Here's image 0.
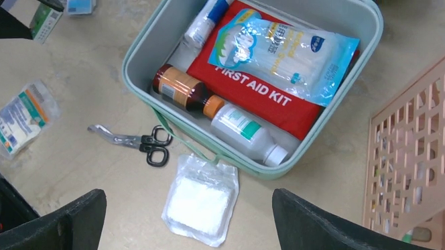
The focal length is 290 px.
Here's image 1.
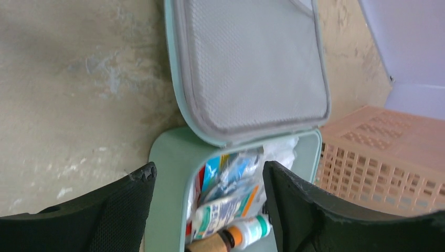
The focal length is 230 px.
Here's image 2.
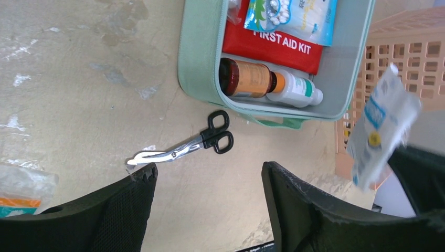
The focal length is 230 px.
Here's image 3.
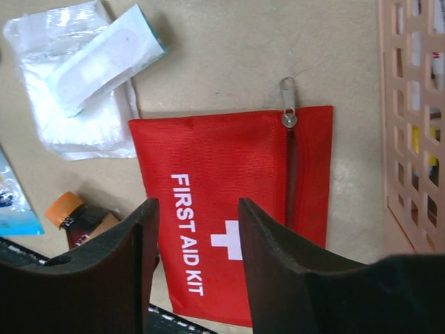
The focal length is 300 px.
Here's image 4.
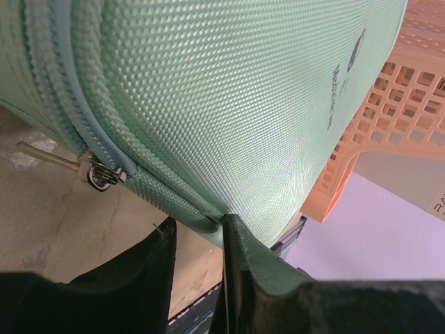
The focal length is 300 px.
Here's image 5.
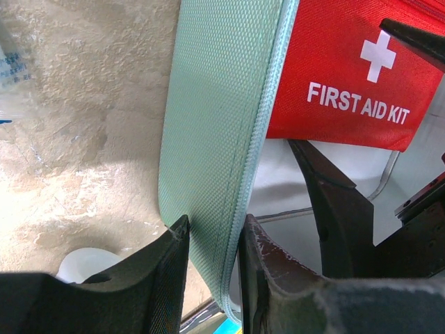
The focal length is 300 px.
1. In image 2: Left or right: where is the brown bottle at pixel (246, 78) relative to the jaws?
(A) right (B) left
A
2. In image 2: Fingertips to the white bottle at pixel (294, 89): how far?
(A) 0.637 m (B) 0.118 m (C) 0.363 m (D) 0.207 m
D
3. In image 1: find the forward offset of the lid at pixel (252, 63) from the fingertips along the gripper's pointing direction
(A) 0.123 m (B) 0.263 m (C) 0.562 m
A
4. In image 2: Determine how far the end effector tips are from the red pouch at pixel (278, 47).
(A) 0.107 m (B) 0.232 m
B
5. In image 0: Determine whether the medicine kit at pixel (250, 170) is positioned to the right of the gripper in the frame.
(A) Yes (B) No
A
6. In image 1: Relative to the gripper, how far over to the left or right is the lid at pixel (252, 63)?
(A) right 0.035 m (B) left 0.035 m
A
